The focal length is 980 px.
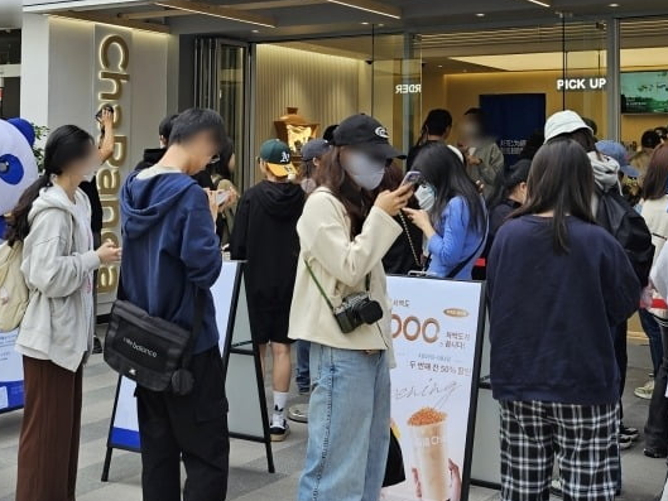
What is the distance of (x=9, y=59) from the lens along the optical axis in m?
11.7

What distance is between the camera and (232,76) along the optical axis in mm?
11030

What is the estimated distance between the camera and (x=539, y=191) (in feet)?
11.7

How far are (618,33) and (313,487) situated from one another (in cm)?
650

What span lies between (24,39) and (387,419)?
24.7ft

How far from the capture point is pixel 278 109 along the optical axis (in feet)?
36.3

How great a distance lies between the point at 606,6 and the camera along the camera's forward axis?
875cm

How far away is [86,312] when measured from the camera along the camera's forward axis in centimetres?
443

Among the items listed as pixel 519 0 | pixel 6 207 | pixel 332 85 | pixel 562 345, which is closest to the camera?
pixel 562 345

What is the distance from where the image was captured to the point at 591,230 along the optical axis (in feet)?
11.5

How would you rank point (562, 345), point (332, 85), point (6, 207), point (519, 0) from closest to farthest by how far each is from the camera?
point (562, 345), point (6, 207), point (519, 0), point (332, 85)

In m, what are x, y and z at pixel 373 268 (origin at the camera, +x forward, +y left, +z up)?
(3.69, -0.14, -0.06)

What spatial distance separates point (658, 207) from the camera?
239 inches

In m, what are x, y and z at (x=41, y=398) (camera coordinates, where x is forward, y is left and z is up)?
(4.39, 1.32, -0.66)

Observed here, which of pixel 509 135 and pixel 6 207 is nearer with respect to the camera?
pixel 6 207

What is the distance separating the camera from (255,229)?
590 centimetres

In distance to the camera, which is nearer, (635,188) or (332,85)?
(635,188)

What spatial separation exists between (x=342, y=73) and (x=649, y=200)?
4.95 metres

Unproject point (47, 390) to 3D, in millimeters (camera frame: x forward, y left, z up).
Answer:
(4392, 1293, -629)

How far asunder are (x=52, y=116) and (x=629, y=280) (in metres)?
7.52

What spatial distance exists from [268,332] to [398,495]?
1.68m

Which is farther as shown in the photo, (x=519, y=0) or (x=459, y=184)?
(x=519, y=0)

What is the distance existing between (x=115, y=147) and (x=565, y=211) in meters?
7.53
